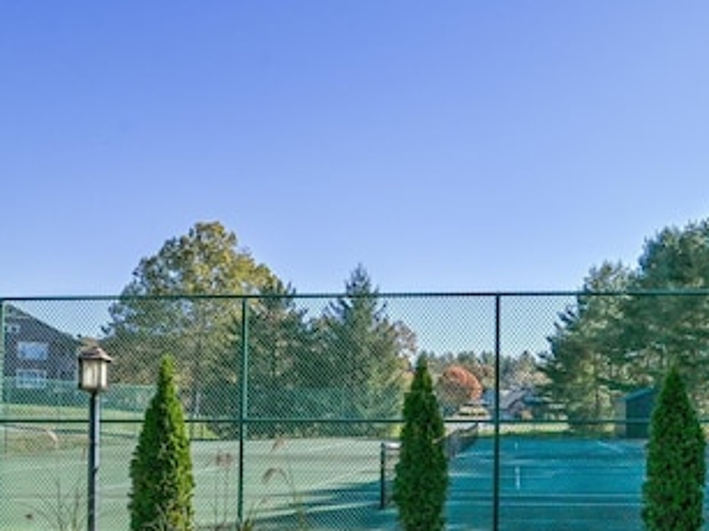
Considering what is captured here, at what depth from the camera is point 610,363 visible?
1175 centimetres

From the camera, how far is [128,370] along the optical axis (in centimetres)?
894

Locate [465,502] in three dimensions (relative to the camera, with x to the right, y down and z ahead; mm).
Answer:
(1591, 3368, 11909)

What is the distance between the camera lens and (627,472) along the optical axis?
53.0 ft

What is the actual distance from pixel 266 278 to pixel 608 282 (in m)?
18.6

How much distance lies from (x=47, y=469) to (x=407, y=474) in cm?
882

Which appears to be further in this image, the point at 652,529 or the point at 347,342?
the point at 347,342

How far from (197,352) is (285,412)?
1122 mm

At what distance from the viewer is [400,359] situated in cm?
814

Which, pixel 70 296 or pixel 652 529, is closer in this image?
pixel 652 529

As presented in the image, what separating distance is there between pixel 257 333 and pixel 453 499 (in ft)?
15.2

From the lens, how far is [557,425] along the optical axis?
9.41m

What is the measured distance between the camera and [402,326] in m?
8.00

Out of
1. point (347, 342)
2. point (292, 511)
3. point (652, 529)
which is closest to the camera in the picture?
point (652, 529)

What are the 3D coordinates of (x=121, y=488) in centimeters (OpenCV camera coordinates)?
(-353, 342, 1338)

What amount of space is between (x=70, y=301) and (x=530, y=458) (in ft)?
28.1

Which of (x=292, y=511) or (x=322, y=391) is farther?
(x=292, y=511)

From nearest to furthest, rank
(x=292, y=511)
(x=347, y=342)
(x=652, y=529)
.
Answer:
1. (x=652, y=529)
2. (x=347, y=342)
3. (x=292, y=511)

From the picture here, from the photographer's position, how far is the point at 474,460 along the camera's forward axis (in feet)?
58.5

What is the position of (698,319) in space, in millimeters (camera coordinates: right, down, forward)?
(7596, 1202, 18015)

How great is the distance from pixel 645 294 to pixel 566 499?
576 centimetres

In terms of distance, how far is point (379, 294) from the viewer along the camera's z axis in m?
8.03

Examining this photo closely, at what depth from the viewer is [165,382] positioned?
706 centimetres
